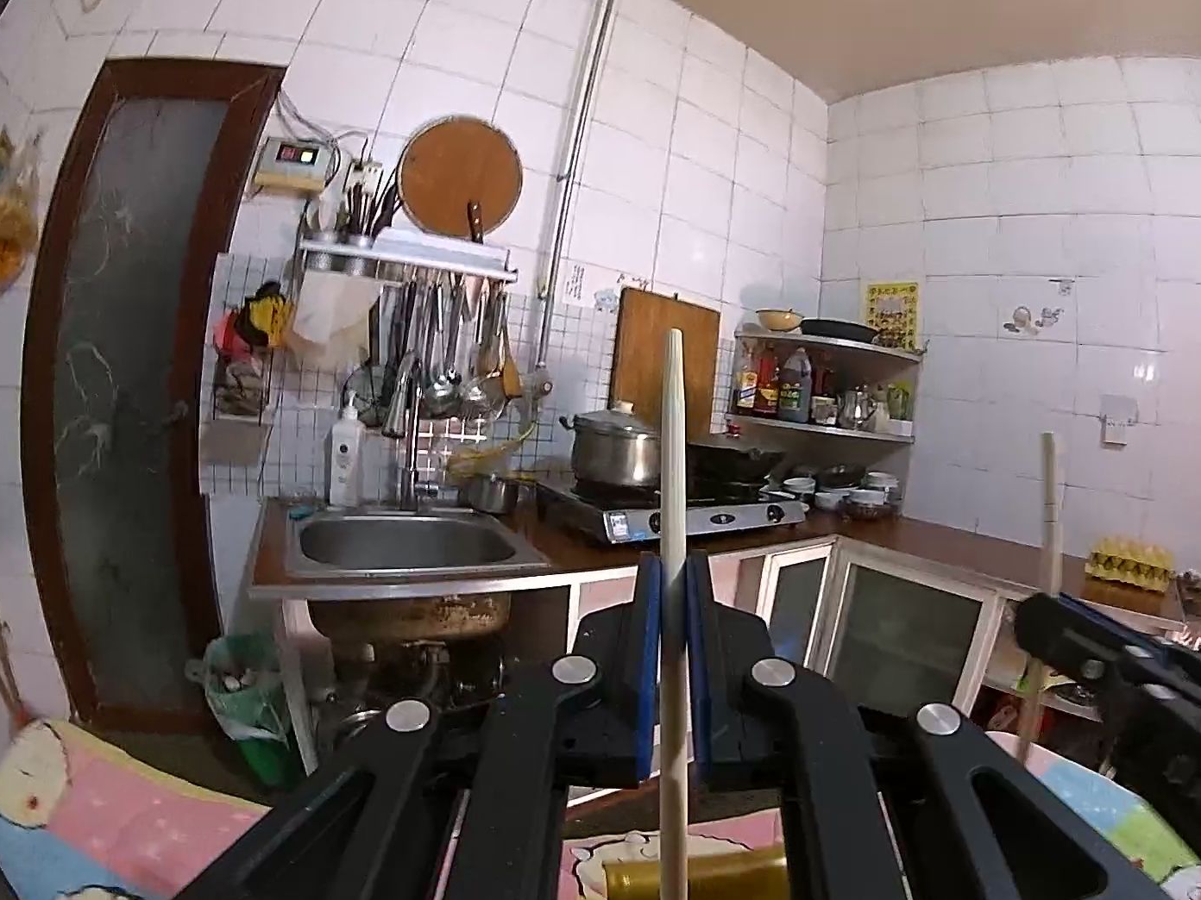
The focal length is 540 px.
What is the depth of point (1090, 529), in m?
1.407
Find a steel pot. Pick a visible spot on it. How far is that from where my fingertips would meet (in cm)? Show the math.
Where the fingertips would meet: pixel (670, 576), depth ≈ 13.1 cm
Steel pot: pixel (616, 446), depth ≈ 127.6 cm
Ahead = object depth − fingertip depth = 127.6 − 13.1 = 114.5 cm
Right of the fingertips ≈ -13.1 cm
Down from the fingertips ≈ -1.3 cm
Total distance = √(ahead² + right² + down²) = √(114.5² + (-13.1)² + (-1.3)²) = 115.3 cm
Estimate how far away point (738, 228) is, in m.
1.988
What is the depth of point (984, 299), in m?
1.753
